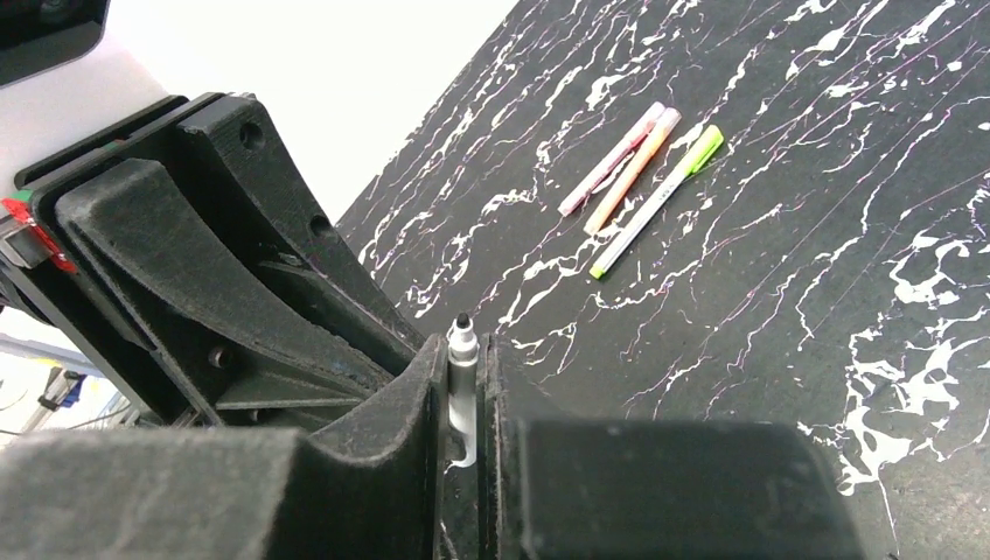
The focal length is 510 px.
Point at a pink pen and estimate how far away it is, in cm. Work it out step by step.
Location: (641, 128)
Opposite edges: (562, 214), (663, 105)
Apparent size = sqrt((663 - 562)^2 + (214 - 105)^2) = 149 px
Real size: about 11.9 cm
Depth = focal length * real size / apparent size = 510 * 11.9 / 149 = 40.7 cm
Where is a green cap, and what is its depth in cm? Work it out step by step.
Location: (710, 140)
Opposite edges: (684, 172), (718, 129)
Apparent size = sqrt((718 - 684)^2 + (172 - 129)^2) = 55 px
Real size: about 3.9 cm
Depth = focal length * real size / apparent size = 510 * 3.9 / 55 = 36.2 cm
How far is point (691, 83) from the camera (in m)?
0.414
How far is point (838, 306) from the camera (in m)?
0.278
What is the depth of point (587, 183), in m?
0.425
